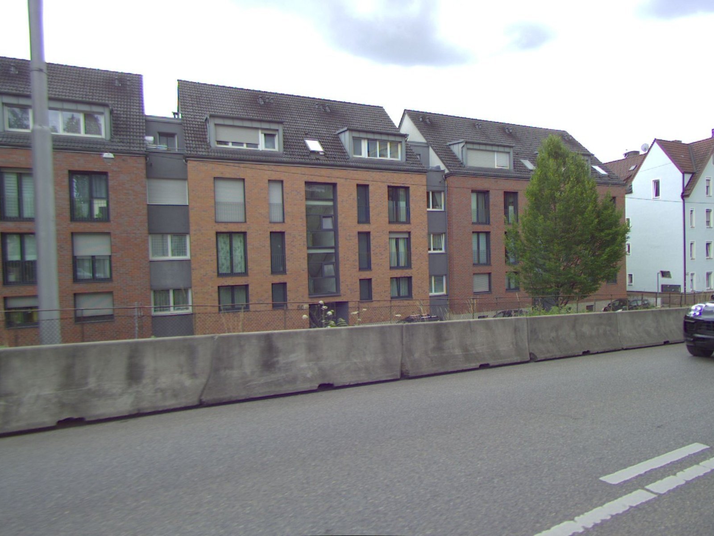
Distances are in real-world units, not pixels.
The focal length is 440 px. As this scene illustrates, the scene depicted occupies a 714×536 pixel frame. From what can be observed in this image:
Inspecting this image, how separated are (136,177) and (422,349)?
19.4m

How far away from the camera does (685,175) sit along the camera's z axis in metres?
40.2

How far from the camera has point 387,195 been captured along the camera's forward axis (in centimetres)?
2782

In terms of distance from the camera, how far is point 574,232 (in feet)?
51.1

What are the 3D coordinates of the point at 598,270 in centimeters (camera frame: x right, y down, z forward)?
(885, 8, 1612)

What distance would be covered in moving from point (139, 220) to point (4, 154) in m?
5.92

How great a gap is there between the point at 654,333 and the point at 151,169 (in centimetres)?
2226

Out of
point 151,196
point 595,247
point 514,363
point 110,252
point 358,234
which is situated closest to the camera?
point 514,363

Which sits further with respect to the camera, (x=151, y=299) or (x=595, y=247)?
(x=151, y=299)

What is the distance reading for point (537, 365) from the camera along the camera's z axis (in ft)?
25.4

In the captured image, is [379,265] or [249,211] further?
[379,265]

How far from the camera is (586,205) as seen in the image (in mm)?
15202

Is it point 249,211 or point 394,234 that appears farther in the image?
point 394,234

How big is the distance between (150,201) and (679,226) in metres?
43.6

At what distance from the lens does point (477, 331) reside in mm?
7898

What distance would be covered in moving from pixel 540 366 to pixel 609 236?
1047 cm

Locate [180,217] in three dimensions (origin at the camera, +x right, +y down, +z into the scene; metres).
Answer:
(-9.29, -2.55, 23.07)

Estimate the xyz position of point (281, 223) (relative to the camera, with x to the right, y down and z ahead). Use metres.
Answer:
(-4.23, -2.41, 24.55)

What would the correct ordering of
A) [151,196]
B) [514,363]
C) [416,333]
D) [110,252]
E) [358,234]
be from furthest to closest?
1. [358,234]
2. [151,196]
3. [110,252]
4. [514,363]
5. [416,333]

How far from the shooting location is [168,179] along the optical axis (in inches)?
905

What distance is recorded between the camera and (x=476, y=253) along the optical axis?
30764mm

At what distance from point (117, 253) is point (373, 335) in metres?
18.7

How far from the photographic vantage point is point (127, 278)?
21422 millimetres
